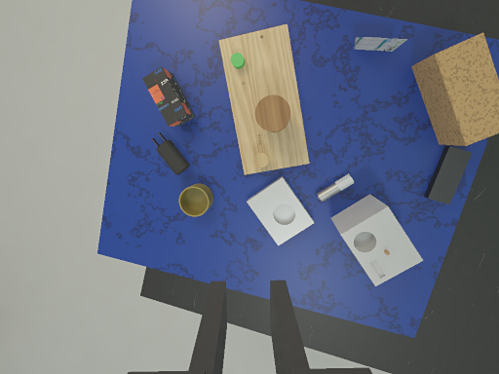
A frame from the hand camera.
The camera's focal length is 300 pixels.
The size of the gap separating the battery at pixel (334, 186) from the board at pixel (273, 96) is 1.6 inches.
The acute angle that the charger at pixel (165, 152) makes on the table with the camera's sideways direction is 52°.
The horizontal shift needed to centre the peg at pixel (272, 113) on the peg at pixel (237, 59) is 3.3 inches.
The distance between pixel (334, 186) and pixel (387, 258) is 4.3 inches.
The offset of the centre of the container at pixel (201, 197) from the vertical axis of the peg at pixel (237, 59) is 7.6 inches.
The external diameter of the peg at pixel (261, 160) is 0.8 inches.
